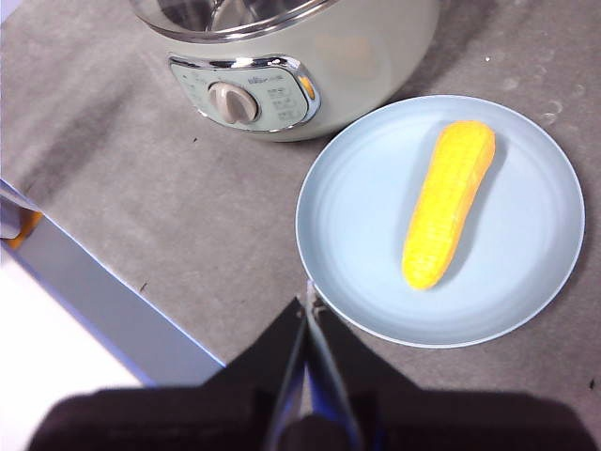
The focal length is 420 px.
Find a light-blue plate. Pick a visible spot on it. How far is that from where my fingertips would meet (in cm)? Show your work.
Where the fingertips would meet: at (307, 306), depth ≈ 13.4 cm
Light-blue plate: at (518, 248), depth ≈ 29.8 cm
Ahead = object depth − fingertip depth = 29.8 − 13.4 = 16.4 cm
Right of the fingertips ≈ 14.8 cm
Down from the fingertips ≈ -0.9 cm
Total distance = √(ahead² + right² + down²) = √(16.4² + 14.8² + (-0.9)²) = 22.1 cm
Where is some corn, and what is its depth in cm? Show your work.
Location: (464, 150)
Opposite edges: (410, 284), (476, 121)
Size in the image = √((476 − 410)² + (284 − 121)²) = 176 px
True size ≈ 12.8 cm
Depth = focal length × true size ÷ size in the image = 420 × 12.8 ÷ 176 = 30.5 cm
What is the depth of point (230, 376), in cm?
8.2
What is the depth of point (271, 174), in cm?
39.2
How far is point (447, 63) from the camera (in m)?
0.387
